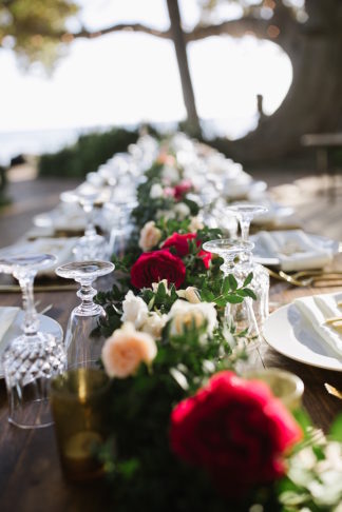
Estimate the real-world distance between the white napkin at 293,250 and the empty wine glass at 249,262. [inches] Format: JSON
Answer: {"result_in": 19.6}
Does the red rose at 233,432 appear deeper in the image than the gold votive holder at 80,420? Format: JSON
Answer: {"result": false}
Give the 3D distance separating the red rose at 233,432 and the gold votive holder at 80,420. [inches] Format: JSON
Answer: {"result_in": 7.2}
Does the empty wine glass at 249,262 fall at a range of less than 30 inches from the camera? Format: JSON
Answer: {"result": false}
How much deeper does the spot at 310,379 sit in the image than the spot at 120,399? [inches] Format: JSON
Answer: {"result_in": 9.2}
